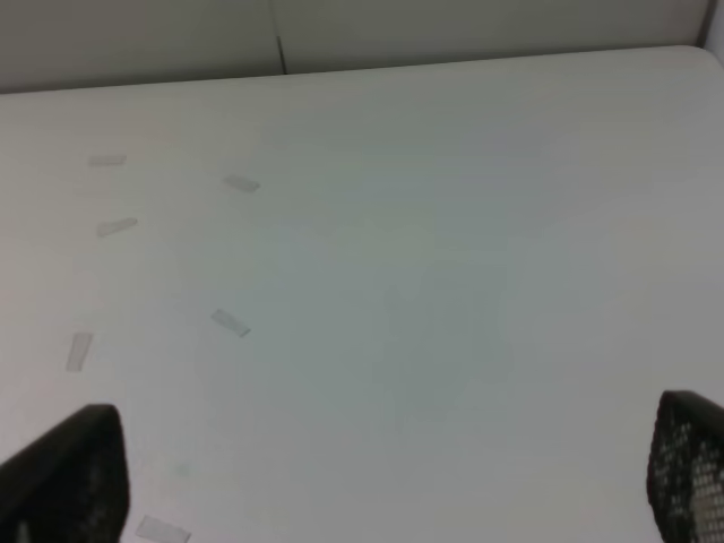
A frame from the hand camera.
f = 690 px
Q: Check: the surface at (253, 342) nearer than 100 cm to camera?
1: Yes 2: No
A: 1
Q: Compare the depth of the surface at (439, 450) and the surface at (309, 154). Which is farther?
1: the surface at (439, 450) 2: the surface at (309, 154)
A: 2
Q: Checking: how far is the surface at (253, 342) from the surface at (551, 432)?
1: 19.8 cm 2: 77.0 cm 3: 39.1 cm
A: 1
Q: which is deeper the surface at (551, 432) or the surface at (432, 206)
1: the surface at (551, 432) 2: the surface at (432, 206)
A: 2
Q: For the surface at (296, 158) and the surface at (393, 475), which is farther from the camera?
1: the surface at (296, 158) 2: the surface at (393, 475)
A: 1
